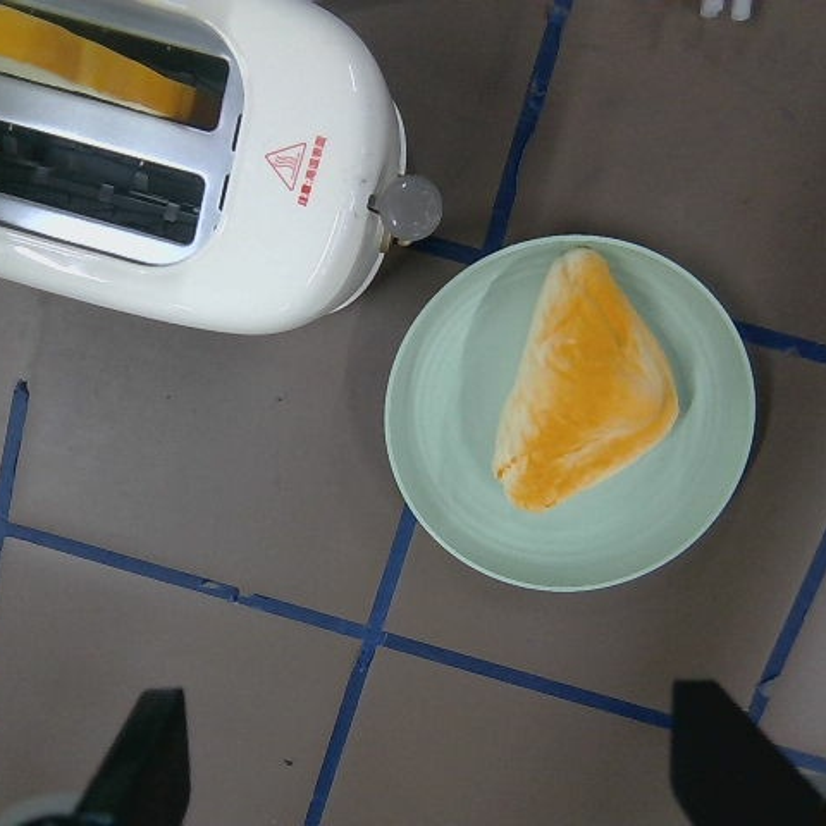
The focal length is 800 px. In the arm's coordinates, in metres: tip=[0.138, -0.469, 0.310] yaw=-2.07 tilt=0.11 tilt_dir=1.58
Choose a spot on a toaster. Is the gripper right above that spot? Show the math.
Toaster: at (245, 219)
Where the gripper would land: (435, 438)
Offset right in the image ≈ -0.069 m
Offset up in the image ≈ 0.110 m
Image right, in the arm's axes = (cos(yaw), sin(yaw)) = (cos(-2.07), sin(-2.07)) = (-0.479, -0.878)
Image up, in the arm's axes = (-sin(yaw), cos(yaw)) = (0.878, -0.479)
Move = offset right · image right + offset up · image up = -0.069 · (-0.479, -0.878) + 0.110 · (0.878, -0.479) = (0.130, 0.008) m
Goal = tip + move = (0.138, -0.469) + (0.130, 0.008) = (0.268, -0.461) m
Distance to move = √(0.130² + 0.008²) = 0.130 m
Lined up (within 0.02 m)? 0.130 ≥ 0.02, so no
